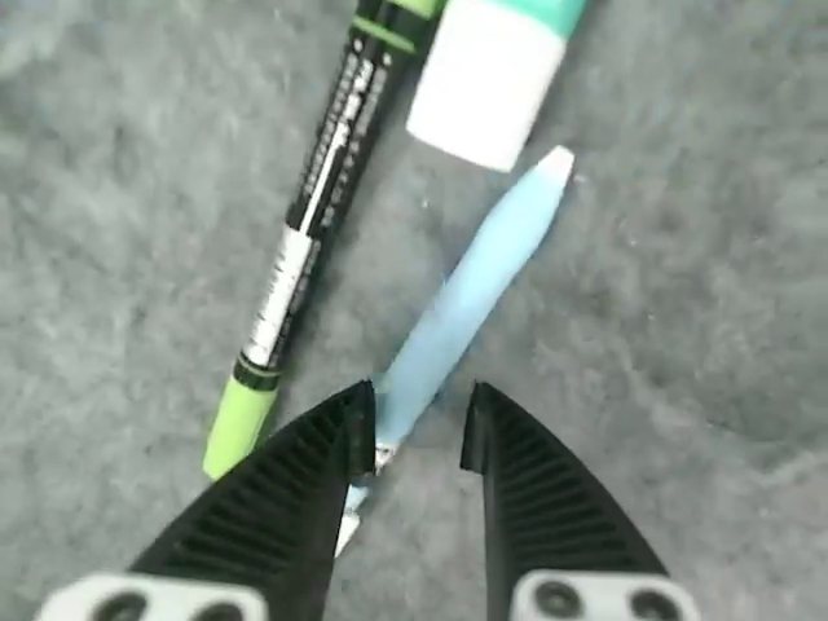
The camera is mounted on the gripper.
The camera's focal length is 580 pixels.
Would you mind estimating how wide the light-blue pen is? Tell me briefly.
Just about 1.1 cm.
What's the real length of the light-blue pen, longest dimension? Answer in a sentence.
My estimate is 7.2 cm.
